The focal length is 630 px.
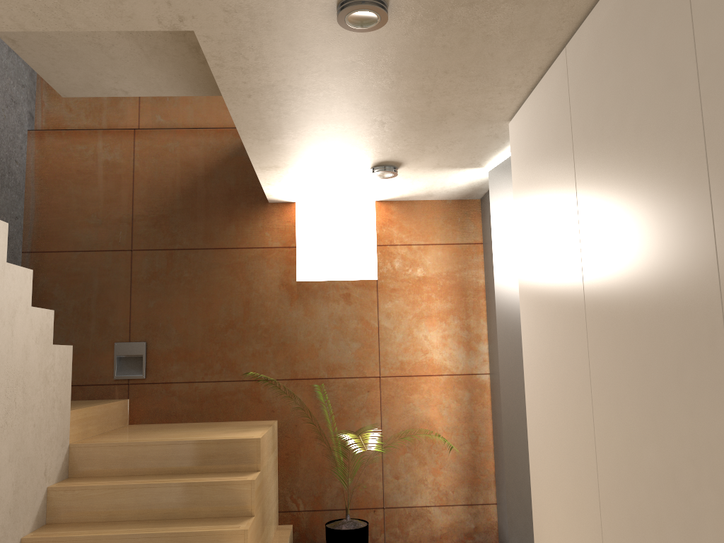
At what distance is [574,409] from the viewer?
93.6 inches

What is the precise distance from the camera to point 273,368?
454 cm

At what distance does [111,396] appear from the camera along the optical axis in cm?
447

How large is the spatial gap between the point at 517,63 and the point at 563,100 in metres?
0.27

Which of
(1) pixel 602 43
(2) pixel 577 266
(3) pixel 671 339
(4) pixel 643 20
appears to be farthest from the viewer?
(2) pixel 577 266

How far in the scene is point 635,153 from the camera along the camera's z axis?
1.86 metres

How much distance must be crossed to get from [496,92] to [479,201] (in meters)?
1.98

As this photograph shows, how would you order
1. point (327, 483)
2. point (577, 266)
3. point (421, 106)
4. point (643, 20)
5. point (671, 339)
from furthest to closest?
point (327, 483) > point (421, 106) > point (577, 266) > point (643, 20) > point (671, 339)

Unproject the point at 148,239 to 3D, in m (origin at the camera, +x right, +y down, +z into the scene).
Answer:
(-1.58, -0.24, 4.64)

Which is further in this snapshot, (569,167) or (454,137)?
(454,137)

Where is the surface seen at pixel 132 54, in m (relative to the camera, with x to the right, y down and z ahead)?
(-1.10, -1.04, 3.00)

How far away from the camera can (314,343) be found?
4578mm

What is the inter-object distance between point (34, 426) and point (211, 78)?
1963 millimetres

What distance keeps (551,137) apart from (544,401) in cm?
112

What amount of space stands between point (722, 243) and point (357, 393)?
3.35 meters

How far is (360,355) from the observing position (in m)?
4.58

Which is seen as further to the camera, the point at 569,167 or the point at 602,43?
the point at 569,167

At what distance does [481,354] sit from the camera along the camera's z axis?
4.62 meters

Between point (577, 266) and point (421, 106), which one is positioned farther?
point (421, 106)

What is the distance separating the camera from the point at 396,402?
14.9 feet

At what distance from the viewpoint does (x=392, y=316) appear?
4.63 meters

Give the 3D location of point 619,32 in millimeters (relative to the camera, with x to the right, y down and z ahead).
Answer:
(798, -739, 1941)

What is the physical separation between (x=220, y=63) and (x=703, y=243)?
6.07 ft
